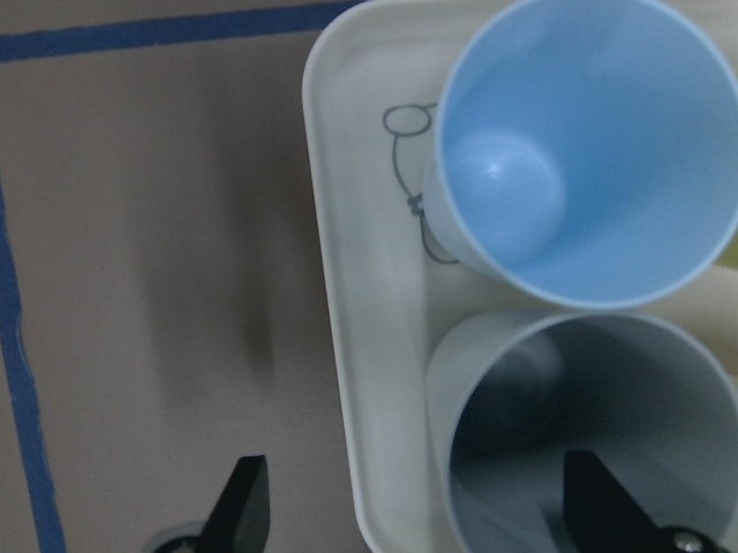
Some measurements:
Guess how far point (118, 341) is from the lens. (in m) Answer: ~0.200 m.
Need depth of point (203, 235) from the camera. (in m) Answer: ~0.199 m.
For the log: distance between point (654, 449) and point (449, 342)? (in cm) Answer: ~7.4 cm.
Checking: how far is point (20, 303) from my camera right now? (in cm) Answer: ~19.6 cm.
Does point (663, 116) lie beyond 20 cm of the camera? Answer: No.
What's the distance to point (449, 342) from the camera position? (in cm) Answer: ~19.6 cm.
